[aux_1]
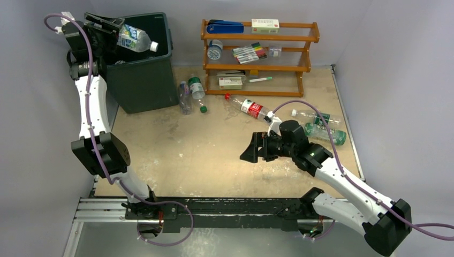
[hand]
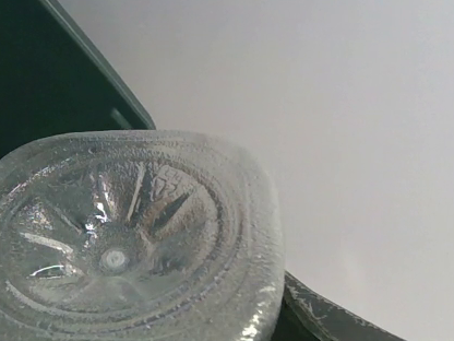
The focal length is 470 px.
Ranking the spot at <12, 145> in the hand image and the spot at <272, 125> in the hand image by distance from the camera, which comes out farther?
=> the spot at <272, 125> in the hand image
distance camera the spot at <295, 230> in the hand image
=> 53.3cm
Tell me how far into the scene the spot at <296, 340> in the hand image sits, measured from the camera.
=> 9.2cm
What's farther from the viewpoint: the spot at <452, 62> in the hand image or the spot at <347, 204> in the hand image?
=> the spot at <347, 204> in the hand image
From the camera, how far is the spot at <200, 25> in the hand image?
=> 35.1cm
